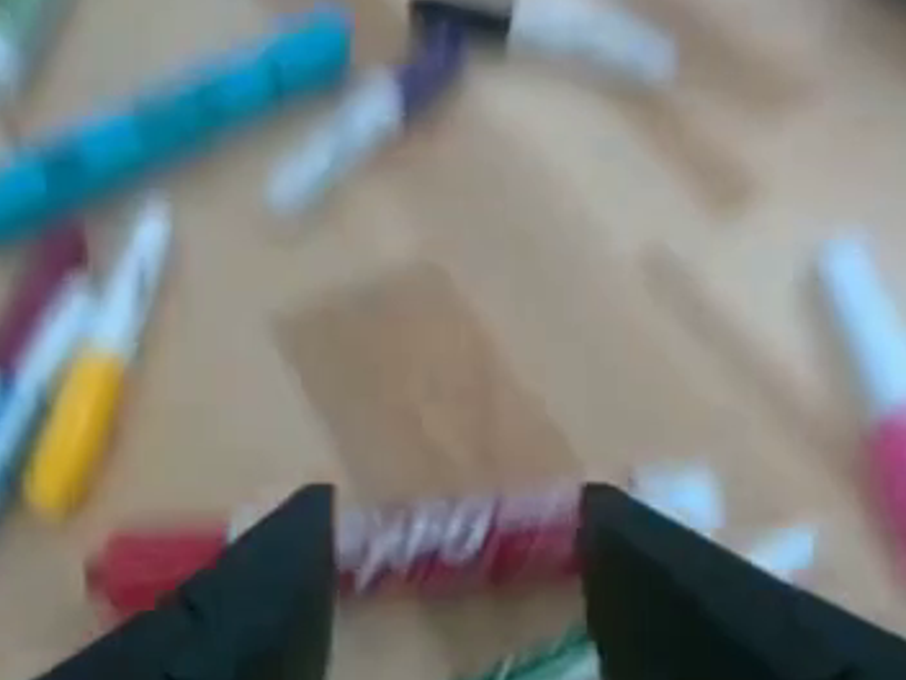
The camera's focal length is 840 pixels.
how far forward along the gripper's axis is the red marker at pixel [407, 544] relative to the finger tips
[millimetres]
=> 41
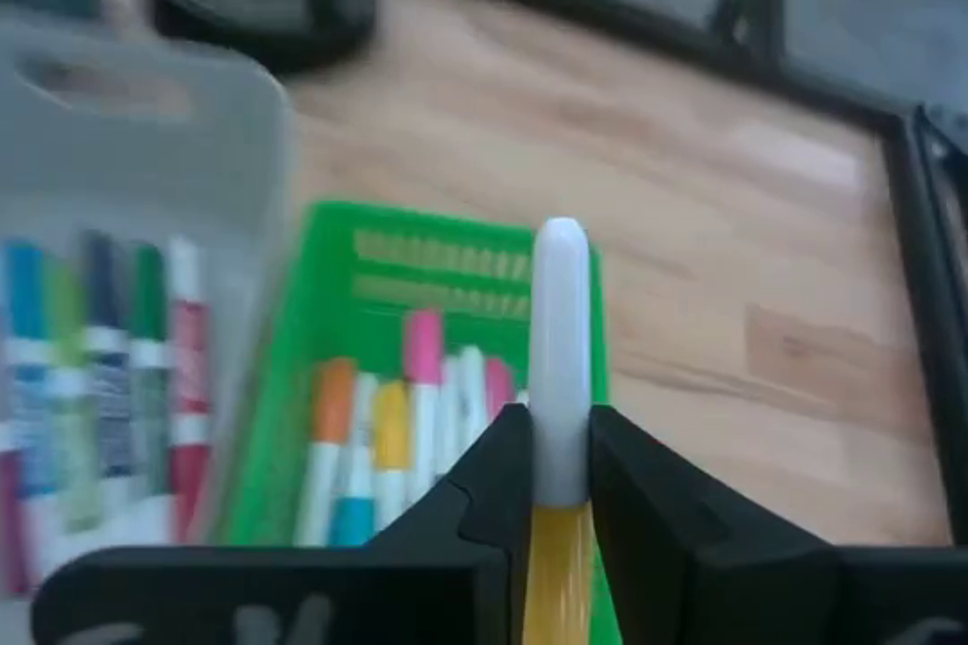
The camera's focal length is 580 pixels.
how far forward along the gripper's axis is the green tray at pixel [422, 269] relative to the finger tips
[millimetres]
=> 127
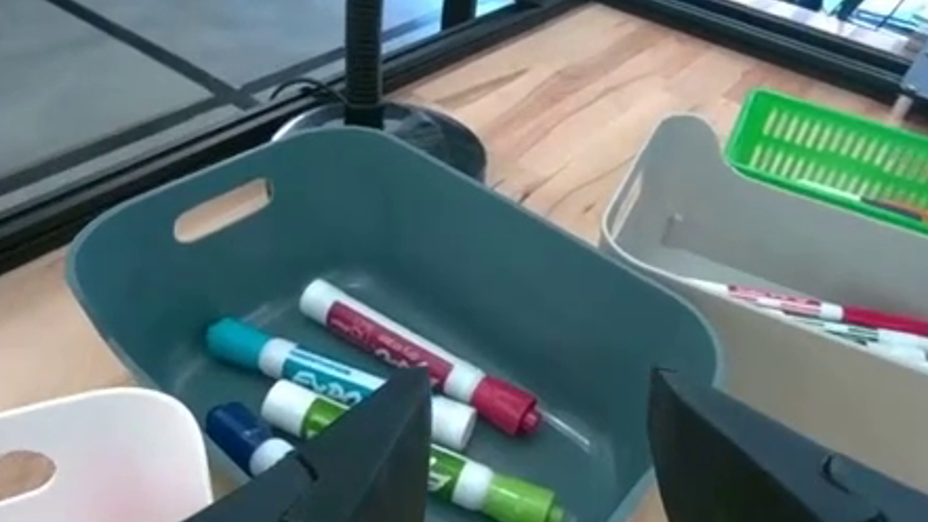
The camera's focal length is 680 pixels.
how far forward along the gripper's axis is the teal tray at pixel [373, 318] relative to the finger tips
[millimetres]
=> 191
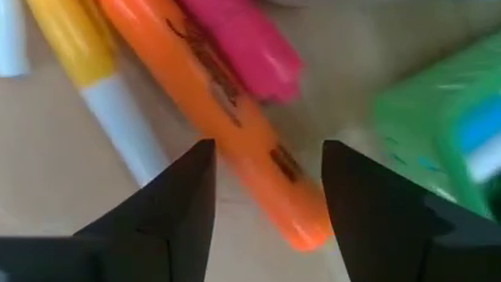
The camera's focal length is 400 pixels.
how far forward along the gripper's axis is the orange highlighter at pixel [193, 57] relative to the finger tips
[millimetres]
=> 6
